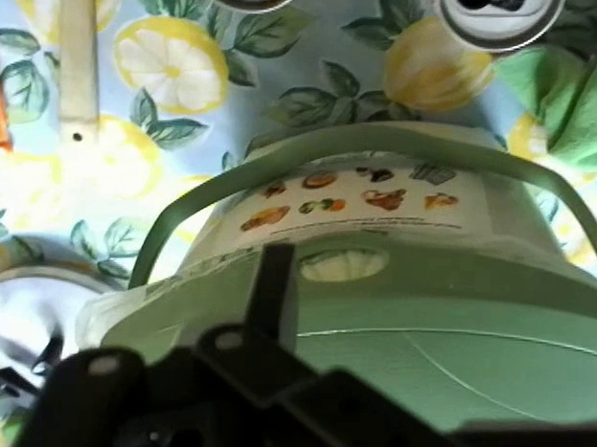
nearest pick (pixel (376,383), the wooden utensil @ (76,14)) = pixel (376,383)
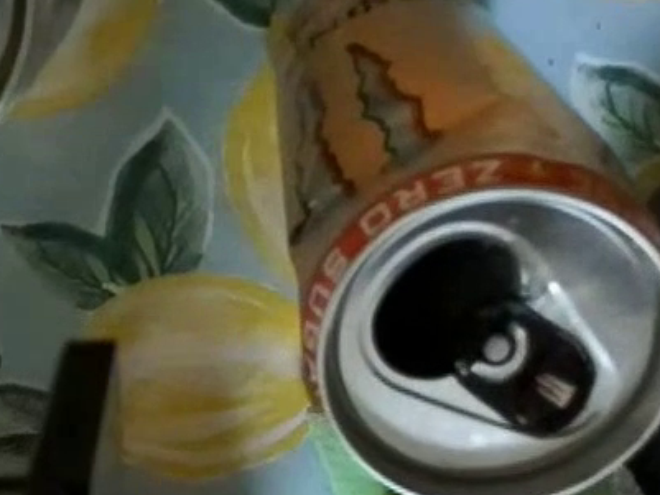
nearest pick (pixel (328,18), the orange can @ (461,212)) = the orange can @ (461,212)
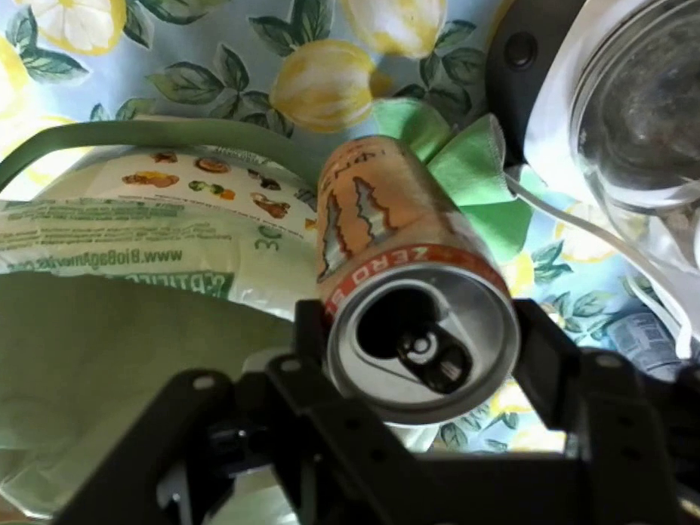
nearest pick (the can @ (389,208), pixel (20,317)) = the can @ (389,208)
